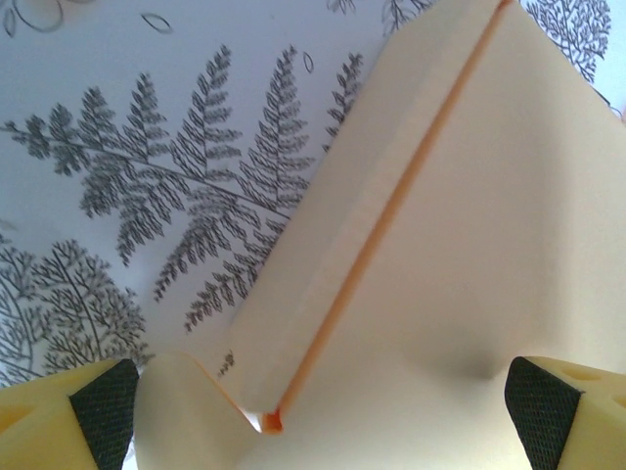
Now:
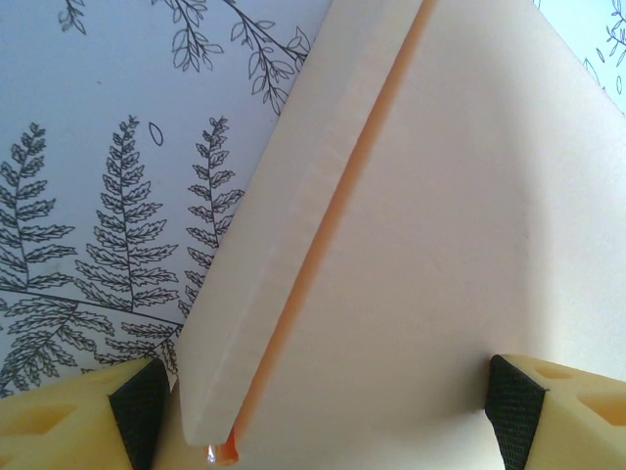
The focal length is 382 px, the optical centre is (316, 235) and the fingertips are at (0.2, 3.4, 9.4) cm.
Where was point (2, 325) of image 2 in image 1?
[184, 206]
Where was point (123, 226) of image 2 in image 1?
[276, 137]
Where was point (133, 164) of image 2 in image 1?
[289, 86]
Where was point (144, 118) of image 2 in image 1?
[301, 49]
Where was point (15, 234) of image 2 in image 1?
[201, 133]
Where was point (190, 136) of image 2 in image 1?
[333, 67]
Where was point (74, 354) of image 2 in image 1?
[230, 240]
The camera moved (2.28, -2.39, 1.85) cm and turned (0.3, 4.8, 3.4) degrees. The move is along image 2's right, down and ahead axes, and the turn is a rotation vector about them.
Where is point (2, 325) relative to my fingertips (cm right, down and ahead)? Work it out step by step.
Match in image 1: (184, 206)
Lens distortion: small
Corrected for the turn = (184, 206) rotated by (-0.3, -4.8, -3.4) degrees = (146, 216)
Disparity in x = 146 - 2 = 144 px
Pixels from centre = 146 - 316 = -170 px
Depth = (focal length × move right - pixels from centre × move ahead) / disparity = (382 × 2.28 - (-170) × 1.85) / 144 = (870.96 - (-314.5)) / 144 = 1185.46 / 144 = 8.2 cm
Right of the camera = (x - centre x) × depth / focal length = (2 - 316) × 8.2 / 382 = -6.7 cm
Down from the camera = (y - centre y) × depth / focal length = (325 - 235) × 8.2 / 382 = 1.9 cm
Offset = (right, down, depth) - fingertips = (-6.7, 1.9, 8.2) - (0.2, 3.4, 9.4) = (-6.9, -1.5, -1.2) cm
Between the fingers? no
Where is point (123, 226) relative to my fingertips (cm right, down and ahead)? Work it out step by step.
Match in image 1: (276, 137)
Lens distortion: small
Corrected for the turn = (276, 137) rotated by (-0.3, -4.8, -3.4) degrees = (238, 141)
Disparity in x = 238 - 123 = 115 px
Pixels from centre = 238 - 316 = -78 px
Depth = (focal length × move right - pixels from centre × move ahead) / disparity = (382 × 2.28 - (-78) × 1.85) / 115 = (870.96 - (-144.3)) / 115 = 1015.26 / 115 = 8.8 cm
Right of the camera = (x - centre x) × depth / focal length = (123 - 316) × 8.8 / 382 = -4.4 cm
Down from the camera = (y - centre y) × depth / focal length = (226 - 235) × 8.8 / 382 = -0.2 cm
Offset = (right, down, depth) - fingertips = (-4.4, -0.2, 8.8) - (0.2, 3.4, 9.4) = (-4.6, -3.6, -0.6) cm
Between the fingers? no
